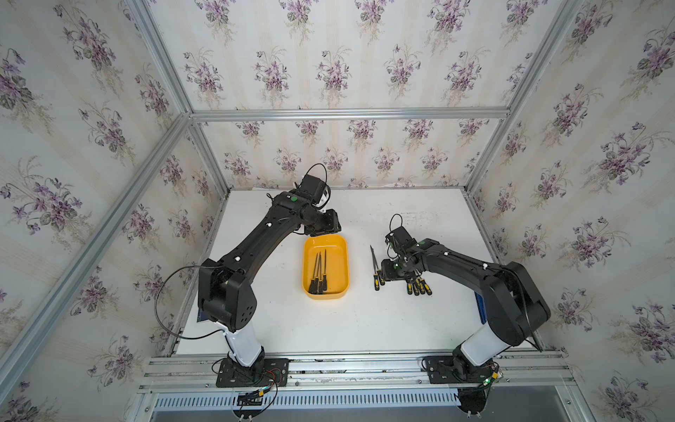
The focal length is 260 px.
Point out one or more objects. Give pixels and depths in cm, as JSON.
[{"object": "aluminium mounting rail", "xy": [389, 371], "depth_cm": 76.4}]
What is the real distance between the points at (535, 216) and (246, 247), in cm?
93.7
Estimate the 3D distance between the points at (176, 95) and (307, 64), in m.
0.460
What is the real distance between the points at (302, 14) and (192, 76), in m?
0.422
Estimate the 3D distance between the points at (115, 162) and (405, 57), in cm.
91.5
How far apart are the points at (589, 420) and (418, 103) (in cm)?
107.5
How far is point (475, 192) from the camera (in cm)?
125.8
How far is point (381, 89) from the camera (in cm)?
93.0
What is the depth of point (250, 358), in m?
0.622
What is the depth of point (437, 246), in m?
0.646
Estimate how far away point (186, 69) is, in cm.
84.8
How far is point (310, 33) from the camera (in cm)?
79.7
